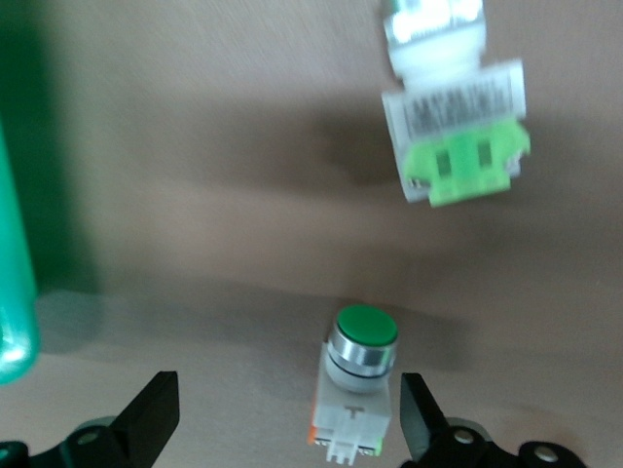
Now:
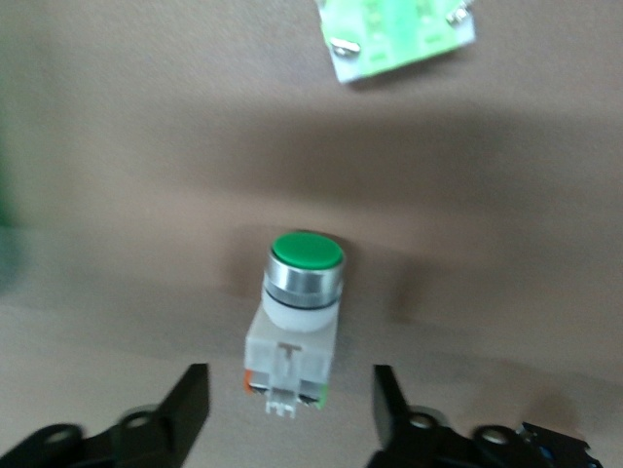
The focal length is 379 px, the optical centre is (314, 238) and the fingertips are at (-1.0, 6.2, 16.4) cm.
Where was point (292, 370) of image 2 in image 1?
[355, 427]
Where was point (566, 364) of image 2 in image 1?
[576, 407]
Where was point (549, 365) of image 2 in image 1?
[561, 408]
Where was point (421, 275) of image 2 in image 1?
[451, 336]
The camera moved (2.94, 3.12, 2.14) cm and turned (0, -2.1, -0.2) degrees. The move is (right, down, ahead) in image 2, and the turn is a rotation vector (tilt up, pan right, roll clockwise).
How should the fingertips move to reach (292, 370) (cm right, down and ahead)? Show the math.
In image 1: (355, 427)
Lens distortion: small
Without the rotation = (355, 427) rotated by (0, 2.1, 0.2) degrees = (368, 428)
Disparity in x = 368 - 292 = 76 px
Pixels from centre = 368 - 314 = 54 px
Depth = (focal length * move right - pixels from centre * move ahead) / disparity = (379 * 2.94 - 54 * 2.14) / 76 = (1114.26 - 115.56) / 76 = 998.7 / 76 = 13.1 cm
Right of the camera = (x - centre x) * depth / focal length = (292 - 314) * 13.1 / 379 = -0.8 cm
Down from the camera = (y - centre y) * depth / focal length = (370 - 238) * 13.1 / 379 = 4.6 cm
Offset = (right, down, depth) - fingertips = (-0.8, 4.6, 13.1) - (-1.0, 6.2, 16.4) = (0.2, -1.6, -3.3) cm
Between the fingers? no
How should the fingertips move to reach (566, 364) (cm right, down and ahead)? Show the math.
In image 1: (576, 407)
Lens distortion: small
Without the rotation = (576, 407) rotated by (0, 2.1, 0.2) degrees = (596, 412)
Disparity in y = 412 - 364 = 48 px
Pixels from centre = 412 - 238 = 174 px
Depth = (focal length * move down - pixels from centre * move ahead) / disparity = (379 * 3.12 - 174 * 2.14) / 48 = (1182.48 - 372.36) / 48 = 810.12 / 48 = 16.9 cm
Right of the camera: about 11.4 cm
Down from the camera: about 5.7 cm
Offset = (right, down, depth) - fingertips = (11.4, 5.7, 16.9) - (-1.0, 6.2, 16.4) = (12.4, -0.5, 0.5) cm
Between the fingers? no
